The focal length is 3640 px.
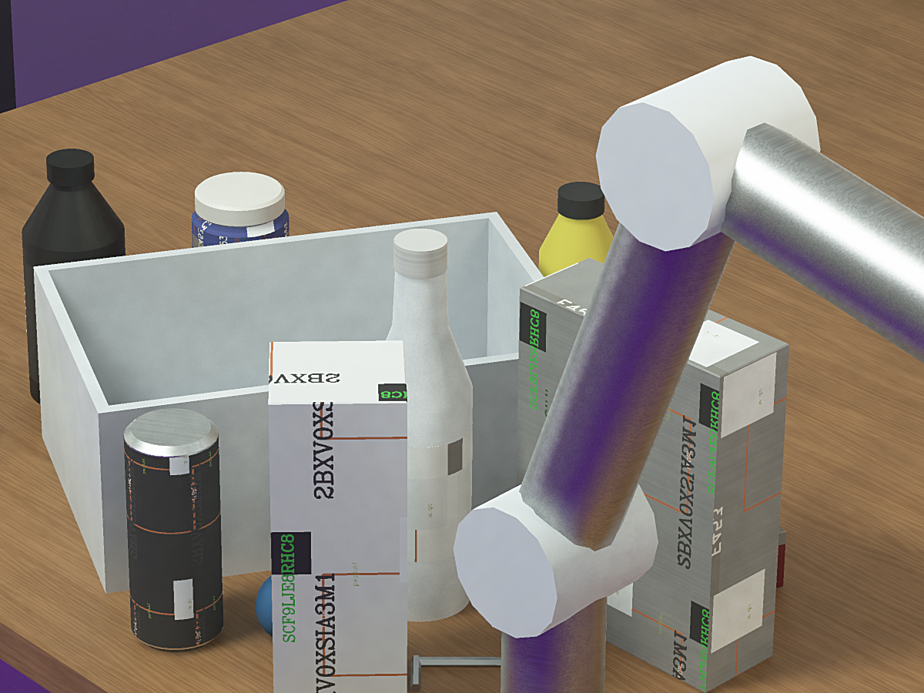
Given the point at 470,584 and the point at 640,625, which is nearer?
the point at 470,584

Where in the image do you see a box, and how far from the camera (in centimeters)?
[339,516], 194.8 centimeters

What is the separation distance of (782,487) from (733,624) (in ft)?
0.761

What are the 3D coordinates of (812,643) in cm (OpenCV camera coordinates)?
(20.2, 17.1, 209.4)

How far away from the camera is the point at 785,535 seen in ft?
7.000

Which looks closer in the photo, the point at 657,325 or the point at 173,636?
the point at 657,325

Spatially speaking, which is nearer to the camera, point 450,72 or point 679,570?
point 679,570

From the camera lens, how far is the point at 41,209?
2.296 m

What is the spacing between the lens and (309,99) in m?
2.794

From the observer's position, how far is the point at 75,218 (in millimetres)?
2288

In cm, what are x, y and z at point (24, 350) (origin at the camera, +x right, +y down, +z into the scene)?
(-29.0, 0.3, 241.4)

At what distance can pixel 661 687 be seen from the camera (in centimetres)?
205.1

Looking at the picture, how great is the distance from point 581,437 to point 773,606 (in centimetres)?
32.1

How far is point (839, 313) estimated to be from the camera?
2.473 metres

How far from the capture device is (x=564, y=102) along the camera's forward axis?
9.161 feet

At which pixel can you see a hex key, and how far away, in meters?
(447, 664), 2.065 meters

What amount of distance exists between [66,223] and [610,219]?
47.6 cm

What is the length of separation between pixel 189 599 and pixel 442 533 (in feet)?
0.492

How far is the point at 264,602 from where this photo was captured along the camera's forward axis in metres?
2.071
